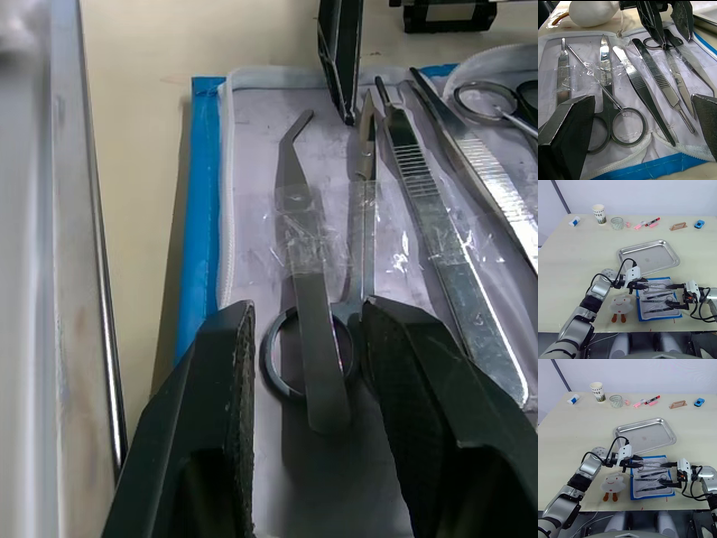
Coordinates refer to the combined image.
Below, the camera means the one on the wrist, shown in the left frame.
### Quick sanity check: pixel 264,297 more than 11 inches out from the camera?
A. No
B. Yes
A

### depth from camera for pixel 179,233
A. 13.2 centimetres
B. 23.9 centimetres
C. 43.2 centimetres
A

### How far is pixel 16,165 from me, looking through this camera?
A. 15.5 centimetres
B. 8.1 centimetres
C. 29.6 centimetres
A

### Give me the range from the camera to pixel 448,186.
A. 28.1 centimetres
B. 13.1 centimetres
B

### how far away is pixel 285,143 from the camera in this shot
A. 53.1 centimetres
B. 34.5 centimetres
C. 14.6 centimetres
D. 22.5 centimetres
C

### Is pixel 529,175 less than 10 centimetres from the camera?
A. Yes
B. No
B

